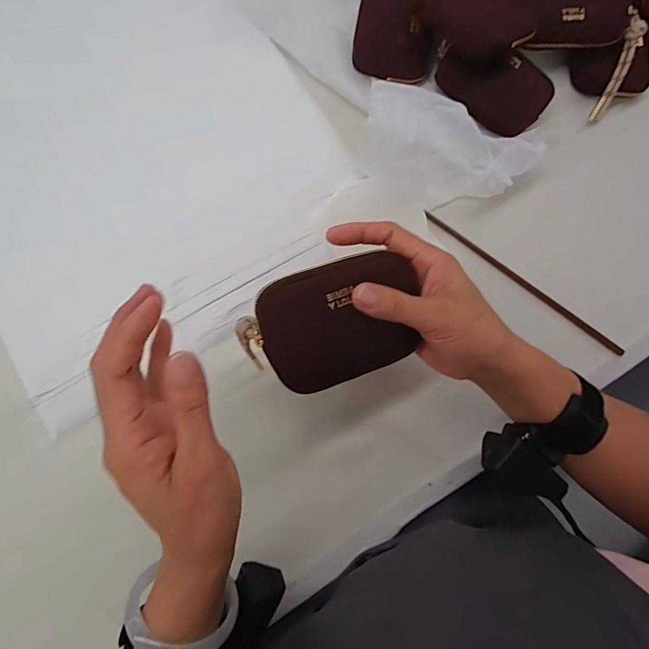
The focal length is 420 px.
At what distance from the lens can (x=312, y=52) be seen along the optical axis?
44.0 cm

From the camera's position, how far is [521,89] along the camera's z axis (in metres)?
0.402

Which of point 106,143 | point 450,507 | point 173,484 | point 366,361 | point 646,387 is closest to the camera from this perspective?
point 173,484

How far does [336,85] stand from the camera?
428 mm

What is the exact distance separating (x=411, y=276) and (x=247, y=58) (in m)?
0.332

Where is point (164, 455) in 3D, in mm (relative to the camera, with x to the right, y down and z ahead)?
(-83, 68, 229)

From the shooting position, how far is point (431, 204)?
1.342 feet

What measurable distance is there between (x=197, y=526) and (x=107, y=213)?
0.324 meters

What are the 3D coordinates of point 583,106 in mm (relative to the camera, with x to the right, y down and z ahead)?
(277, -233, 417)

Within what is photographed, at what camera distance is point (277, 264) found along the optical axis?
0.400 meters

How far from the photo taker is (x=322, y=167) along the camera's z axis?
16.63 inches

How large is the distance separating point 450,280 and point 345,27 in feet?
1.107

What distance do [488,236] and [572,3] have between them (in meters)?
0.251

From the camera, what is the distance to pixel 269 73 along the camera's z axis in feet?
1.449

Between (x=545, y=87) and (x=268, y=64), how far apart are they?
11.59 inches

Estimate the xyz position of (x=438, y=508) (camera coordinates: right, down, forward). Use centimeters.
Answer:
(10.7, 16.9, 39.2)

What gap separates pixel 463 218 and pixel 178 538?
0.362 m

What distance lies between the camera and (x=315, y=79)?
434mm

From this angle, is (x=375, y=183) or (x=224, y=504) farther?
(x=375, y=183)

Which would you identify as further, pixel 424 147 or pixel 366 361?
pixel 424 147

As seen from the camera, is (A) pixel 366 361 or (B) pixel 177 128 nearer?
(A) pixel 366 361

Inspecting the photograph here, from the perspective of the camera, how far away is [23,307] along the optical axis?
1.283ft

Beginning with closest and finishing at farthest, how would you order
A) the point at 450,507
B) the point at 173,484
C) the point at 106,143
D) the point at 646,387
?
the point at 173,484, the point at 450,507, the point at 106,143, the point at 646,387
